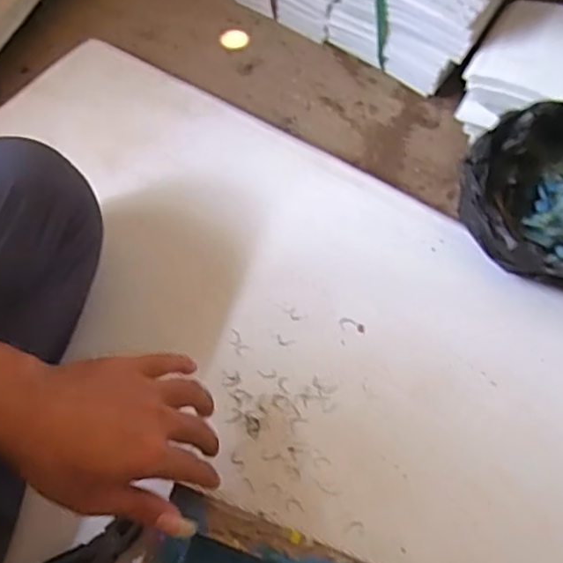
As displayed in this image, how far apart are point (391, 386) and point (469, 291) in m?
0.11

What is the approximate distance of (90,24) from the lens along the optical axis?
2.372 ft

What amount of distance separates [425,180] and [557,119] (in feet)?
0.49

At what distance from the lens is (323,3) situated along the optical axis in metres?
0.65

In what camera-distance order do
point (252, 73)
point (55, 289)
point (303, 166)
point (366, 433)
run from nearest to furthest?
point (55, 289)
point (366, 433)
point (303, 166)
point (252, 73)

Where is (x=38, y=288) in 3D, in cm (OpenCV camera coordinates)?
(-18.3, 0.5, 44.0)

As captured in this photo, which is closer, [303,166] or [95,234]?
[95,234]

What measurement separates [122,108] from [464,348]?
17.21 inches

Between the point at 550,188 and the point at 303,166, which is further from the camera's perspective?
the point at 303,166

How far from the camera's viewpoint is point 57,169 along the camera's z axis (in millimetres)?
463

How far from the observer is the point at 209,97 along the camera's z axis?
64.9 cm

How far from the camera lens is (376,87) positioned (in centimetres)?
66.9

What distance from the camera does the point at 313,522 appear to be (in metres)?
0.48

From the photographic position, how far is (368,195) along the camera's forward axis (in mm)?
577

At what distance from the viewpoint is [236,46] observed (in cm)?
70.9

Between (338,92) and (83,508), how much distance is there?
19.88 inches

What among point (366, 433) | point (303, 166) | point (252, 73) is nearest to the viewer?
point (366, 433)

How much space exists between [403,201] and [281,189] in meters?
0.12

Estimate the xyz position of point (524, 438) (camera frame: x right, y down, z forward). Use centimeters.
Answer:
(20.0, 12.8, 49.1)

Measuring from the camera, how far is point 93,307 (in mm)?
530

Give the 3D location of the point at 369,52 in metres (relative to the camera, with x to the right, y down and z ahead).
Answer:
(0.102, -0.265, 0.657)

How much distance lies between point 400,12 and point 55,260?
0.42m

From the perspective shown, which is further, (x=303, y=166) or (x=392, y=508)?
(x=303, y=166)
